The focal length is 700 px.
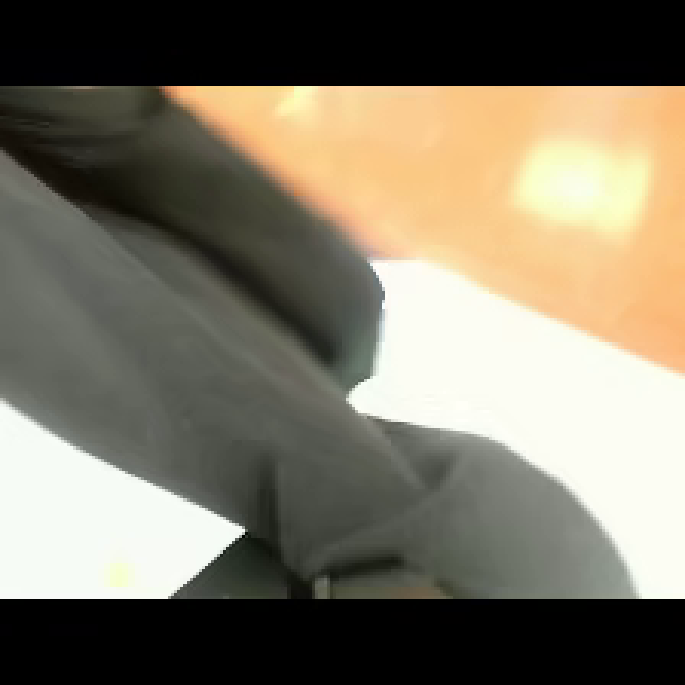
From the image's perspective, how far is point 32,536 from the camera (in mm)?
770
